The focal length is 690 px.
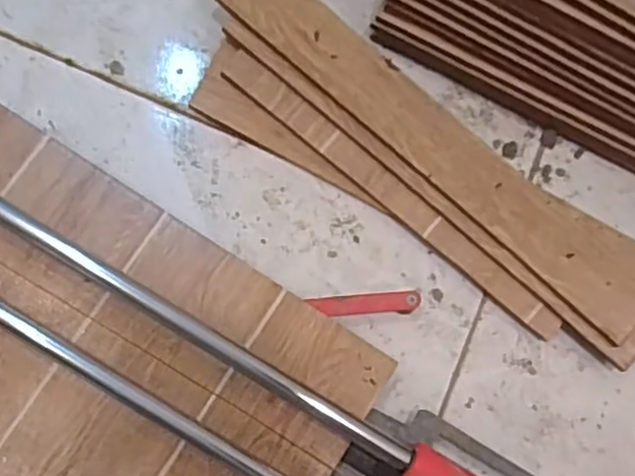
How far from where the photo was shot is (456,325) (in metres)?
0.54

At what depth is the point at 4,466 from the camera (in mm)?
435

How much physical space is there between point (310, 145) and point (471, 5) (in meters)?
0.15

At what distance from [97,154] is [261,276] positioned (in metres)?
0.16

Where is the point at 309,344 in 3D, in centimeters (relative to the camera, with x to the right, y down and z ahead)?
(-0.6, 7.7, 48.6)

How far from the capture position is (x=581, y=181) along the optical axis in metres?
0.59

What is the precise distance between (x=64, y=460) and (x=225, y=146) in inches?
10.40

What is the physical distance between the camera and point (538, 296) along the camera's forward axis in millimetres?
534

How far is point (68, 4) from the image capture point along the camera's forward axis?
0.57 metres

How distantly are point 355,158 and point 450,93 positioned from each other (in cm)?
10.8

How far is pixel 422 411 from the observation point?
19.71 inches

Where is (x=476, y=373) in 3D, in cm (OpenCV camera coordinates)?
(12.1, 10.6, 52.9)

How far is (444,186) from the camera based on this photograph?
535 mm

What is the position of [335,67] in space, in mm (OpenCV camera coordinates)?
(11, -122, 545)

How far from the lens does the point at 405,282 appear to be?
54.4cm

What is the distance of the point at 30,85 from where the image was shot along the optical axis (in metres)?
0.55
